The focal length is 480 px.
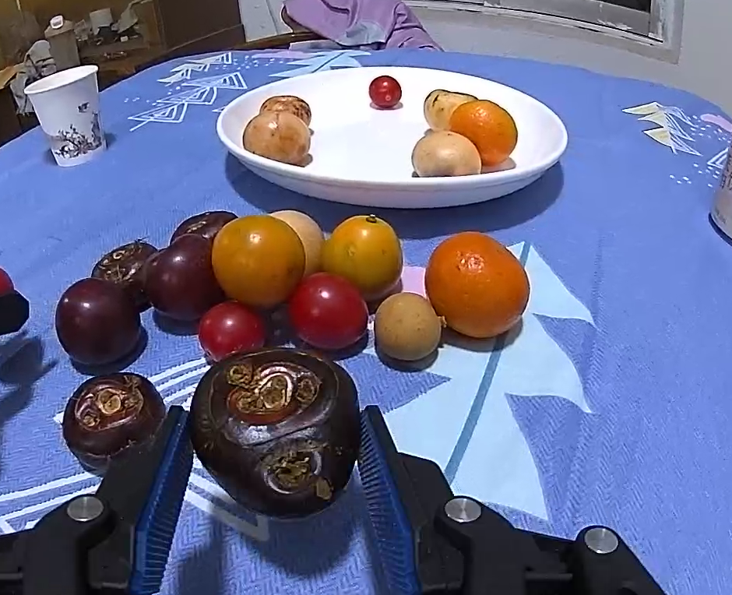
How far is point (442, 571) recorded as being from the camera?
69 mm

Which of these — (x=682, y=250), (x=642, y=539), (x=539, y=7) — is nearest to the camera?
(x=642, y=539)

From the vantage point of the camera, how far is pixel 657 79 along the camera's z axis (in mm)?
1112

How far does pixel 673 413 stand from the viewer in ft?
0.564

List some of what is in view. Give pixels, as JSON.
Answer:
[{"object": "white plate", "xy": [539, 156]}, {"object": "dark brown water chestnut", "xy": [274, 433]}]

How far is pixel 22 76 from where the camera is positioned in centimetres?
109.8

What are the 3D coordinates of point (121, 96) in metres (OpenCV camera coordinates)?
(-0.310, -0.267, 0.529)

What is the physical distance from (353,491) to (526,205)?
0.710 feet

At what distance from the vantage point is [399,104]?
41.9 centimetres

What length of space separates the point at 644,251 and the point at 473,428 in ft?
0.582

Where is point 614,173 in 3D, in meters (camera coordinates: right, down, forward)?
(0.201, -0.096, 0.338)

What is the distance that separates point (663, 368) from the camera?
0.629 feet

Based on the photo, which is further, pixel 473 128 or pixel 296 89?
pixel 296 89

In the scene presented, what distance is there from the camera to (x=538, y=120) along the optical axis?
1.129ft

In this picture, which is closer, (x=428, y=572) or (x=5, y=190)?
(x=428, y=572)

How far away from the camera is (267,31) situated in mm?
1400

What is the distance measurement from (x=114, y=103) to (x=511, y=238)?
509mm

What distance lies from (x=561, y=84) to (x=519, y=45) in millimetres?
887
